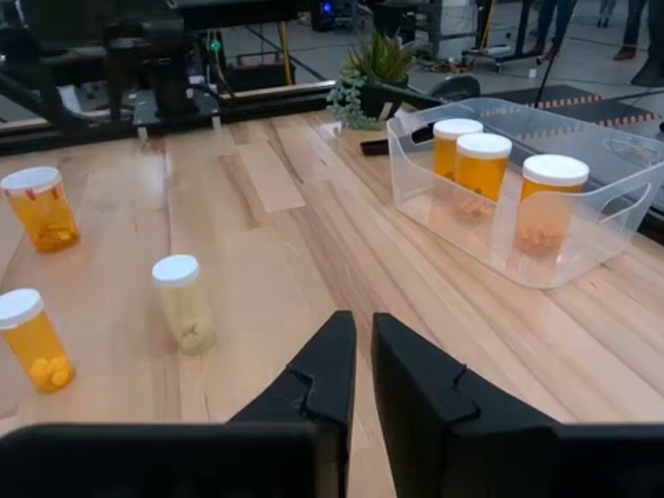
Seen by the camera, which item is not farther left, the small pale bottle at <176, 270> or the white cap at <18, 305>? Format: JSON
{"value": "the small pale bottle"}

Two claims: the small pale bottle at <176, 270> is to the left of the white cap at <18, 305>, or the small pale bottle at <176, 270> is to the right of the white cap at <18, 305>, from the camera's view. Which direction appears in the false claim: left or right? Format: JSON
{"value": "left"}

